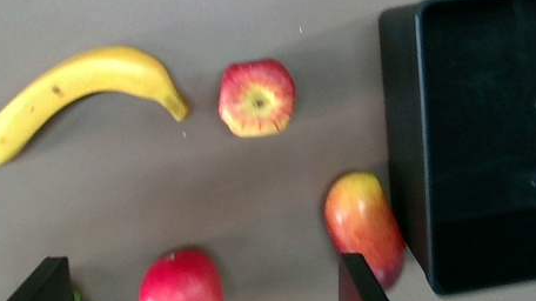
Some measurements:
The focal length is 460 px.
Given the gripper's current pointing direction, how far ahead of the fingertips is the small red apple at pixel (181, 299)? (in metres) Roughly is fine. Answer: 0.22 m along the approach axis.
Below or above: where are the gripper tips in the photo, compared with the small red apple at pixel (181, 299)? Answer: In the photo, the gripper tips are above the small red apple at pixel (181, 299).
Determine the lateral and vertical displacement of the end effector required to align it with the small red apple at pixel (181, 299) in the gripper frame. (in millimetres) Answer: Move 37 mm left and 136 mm down.
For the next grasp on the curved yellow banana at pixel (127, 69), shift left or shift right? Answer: That's left.
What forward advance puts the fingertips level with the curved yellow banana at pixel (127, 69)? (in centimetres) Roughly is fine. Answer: 22 cm or so.
